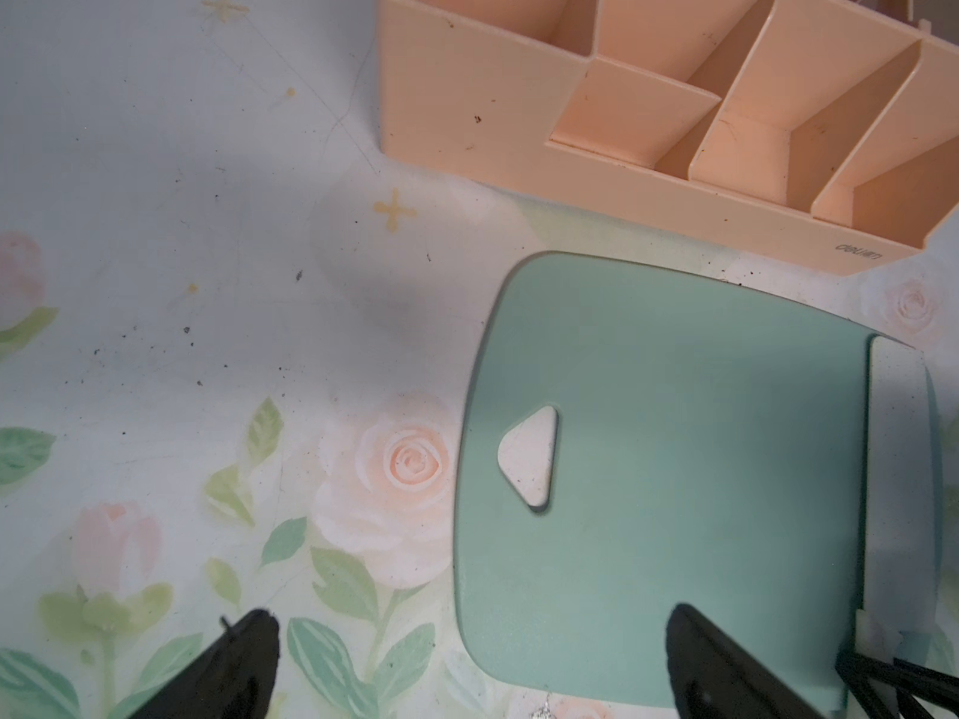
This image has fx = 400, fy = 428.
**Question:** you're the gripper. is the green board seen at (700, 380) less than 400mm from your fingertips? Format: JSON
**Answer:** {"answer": true}

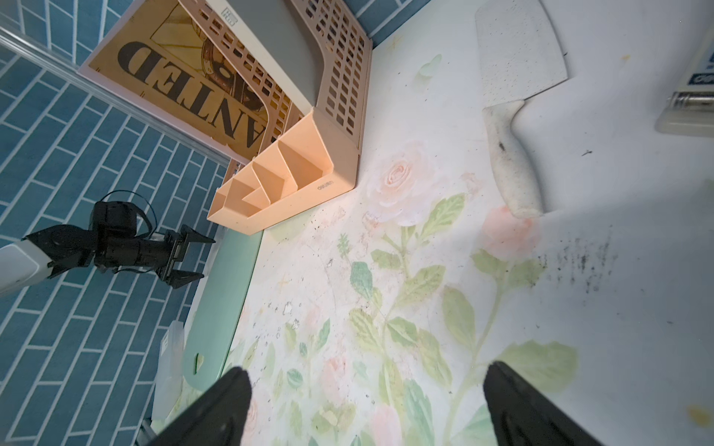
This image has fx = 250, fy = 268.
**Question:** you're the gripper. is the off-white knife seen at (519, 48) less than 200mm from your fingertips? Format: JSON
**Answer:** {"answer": false}

